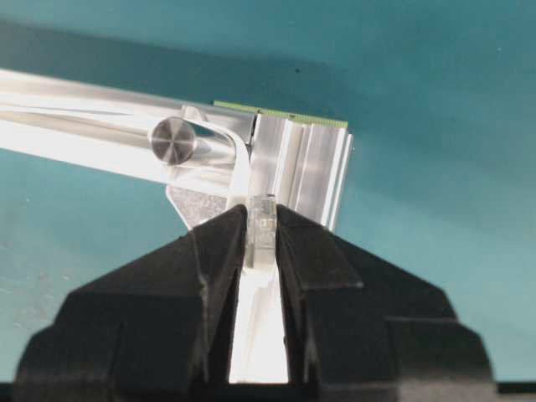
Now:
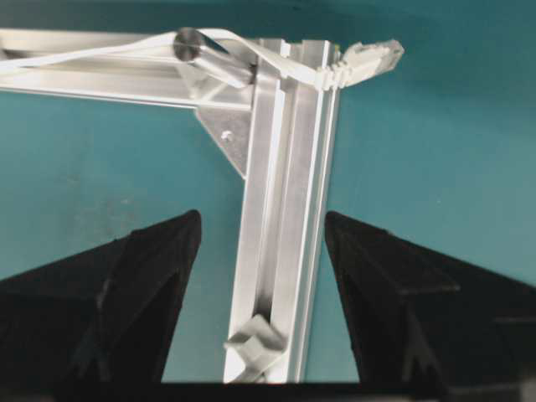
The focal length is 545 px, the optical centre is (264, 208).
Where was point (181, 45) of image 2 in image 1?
[163, 142]
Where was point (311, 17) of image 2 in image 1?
[315, 81]
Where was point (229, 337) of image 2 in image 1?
out of view
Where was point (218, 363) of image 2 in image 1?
out of view
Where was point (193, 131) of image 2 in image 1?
[156, 201]
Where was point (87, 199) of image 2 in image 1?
[16, 269]
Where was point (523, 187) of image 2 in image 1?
out of view
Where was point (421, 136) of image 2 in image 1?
[440, 240]
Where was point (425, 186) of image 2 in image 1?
hidden
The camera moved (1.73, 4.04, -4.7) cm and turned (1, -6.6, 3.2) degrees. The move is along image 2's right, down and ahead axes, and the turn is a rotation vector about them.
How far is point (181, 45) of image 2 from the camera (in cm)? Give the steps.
In image 1: (163, 142)
Lens distortion: small
With the camera's turn undone = (163, 142) rotated by (-1, 6.6, -3.2) degrees = (224, 156)
Disparity in y = 156 - 45 = 111 px
Pixels from centre = 156 - 208 = -52 px
Depth = (focal length * move down - pixels from centre * move ahead) / disparity = (545 * 4.04 - (-52) * (-4.7)) / 111 = (2201.8 - 244.4) / 111 = 1957.4 / 111 = 17.6 cm
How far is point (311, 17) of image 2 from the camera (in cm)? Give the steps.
In image 1: (315, 81)
Lens distortion: small
With the camera's turn undone = (315, 81) rotated by (-1, 6.6, -3.2) degrees = (372, 84)
Disparity in y = 84 - 17 = 67 px
Pixels from centre = 84 - 208 = -124 px
Depth = (focal length * move down - pixels from centre * move ahead) / disparity = (545 * 4.04 - (-124) * (-4.7)) / 67 = (2201.8 - 582.8) / 67 = 1619 / 67 = 24.2 cm
